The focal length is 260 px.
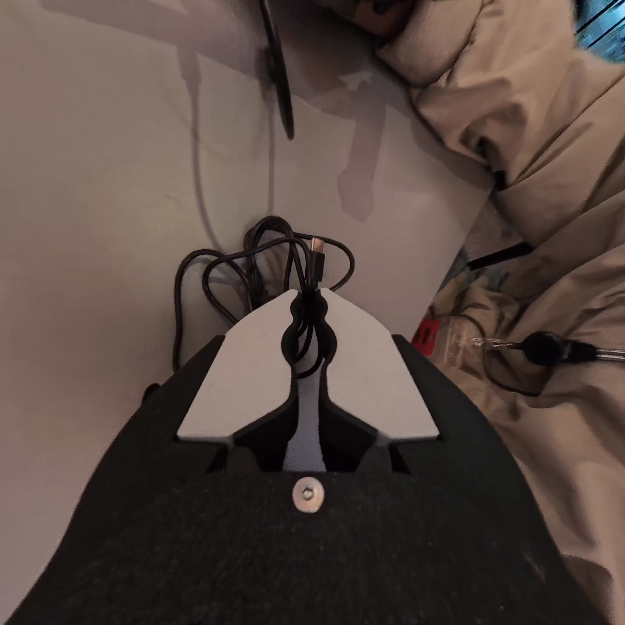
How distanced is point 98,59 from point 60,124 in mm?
45

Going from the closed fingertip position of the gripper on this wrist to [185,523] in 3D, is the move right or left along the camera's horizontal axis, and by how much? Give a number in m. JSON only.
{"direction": "left", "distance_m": 0.020}

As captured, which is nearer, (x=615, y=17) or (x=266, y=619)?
(x=266, y=619)

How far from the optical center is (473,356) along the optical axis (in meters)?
0.301

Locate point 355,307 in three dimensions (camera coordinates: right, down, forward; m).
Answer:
(0.018, -0.002, 0.110)

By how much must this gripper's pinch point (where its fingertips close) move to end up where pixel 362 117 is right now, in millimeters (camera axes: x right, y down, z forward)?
(45, -160, 85)

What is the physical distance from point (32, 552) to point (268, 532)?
0.133 meters

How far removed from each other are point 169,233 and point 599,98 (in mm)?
424

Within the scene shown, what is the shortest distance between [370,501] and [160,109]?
0.676 ft

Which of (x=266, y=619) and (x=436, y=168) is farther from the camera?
(x=436, y=168)

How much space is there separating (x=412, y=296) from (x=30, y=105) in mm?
258

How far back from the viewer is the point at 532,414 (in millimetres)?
210

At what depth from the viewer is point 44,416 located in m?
0.111

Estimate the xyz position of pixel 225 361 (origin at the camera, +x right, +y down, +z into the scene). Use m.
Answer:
(-0.028, 0.016, 0.084)

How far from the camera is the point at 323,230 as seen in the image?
0.194 metres

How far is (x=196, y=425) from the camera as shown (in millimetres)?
65

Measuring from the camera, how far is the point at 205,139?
0.160m

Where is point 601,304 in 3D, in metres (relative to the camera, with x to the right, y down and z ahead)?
(0.262, -0.007, 0.238)

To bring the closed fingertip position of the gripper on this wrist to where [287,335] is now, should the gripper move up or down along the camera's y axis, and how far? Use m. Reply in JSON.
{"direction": "down", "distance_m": 0.018}

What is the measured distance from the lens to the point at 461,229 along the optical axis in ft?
0.917

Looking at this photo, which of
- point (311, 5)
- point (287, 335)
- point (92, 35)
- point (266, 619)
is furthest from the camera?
point (311, 5)

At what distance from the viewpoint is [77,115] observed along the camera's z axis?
0.429 feet

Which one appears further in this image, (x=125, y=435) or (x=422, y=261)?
(x=422, y=261)

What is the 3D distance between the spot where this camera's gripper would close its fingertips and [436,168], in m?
0.229

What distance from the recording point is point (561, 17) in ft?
0.731

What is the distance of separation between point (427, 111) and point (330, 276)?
0.207 metres

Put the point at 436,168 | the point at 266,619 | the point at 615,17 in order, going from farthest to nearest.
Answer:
1. the point at 615,17
2. the point at 436,168
3. the point at 266,619
